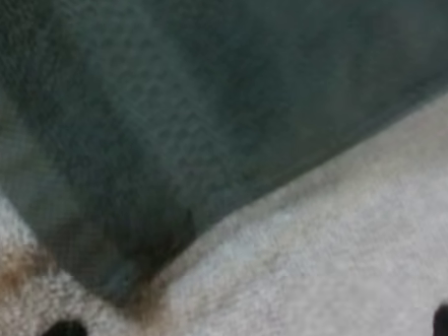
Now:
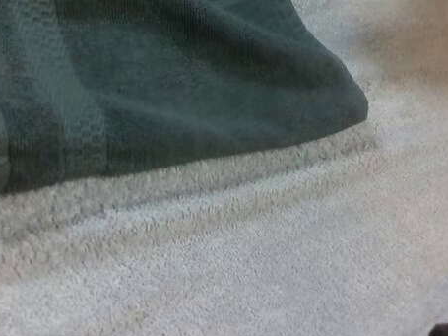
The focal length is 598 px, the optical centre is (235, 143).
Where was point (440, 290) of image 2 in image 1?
out of view
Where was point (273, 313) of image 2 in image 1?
[432, 248]
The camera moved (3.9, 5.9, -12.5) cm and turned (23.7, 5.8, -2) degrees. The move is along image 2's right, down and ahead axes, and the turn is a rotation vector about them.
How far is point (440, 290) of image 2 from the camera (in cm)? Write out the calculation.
Match in image 1: out of view, so can't triangulate
Depth by eye ≈ 47.6 cm
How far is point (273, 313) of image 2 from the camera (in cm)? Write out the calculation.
Match in image 1: (432, 248)
Lens distortion: small
Without the rotation = (432, 248) rotated by (-23.7, -5.8, 2) degrees = (386, 540)
Parallax in y = 540 - 313 = 227 px
Pixels from centre = 540 - 143 = 397 px
Depth = (focal length * move down - pixels from centre * move ahead) / parallax = (598 * 5.9 - 397 * (-12.5)) / 227 = (3528.2 - (-4962.5)) / 227 = 8490.7 / 227 = 37.4 cm
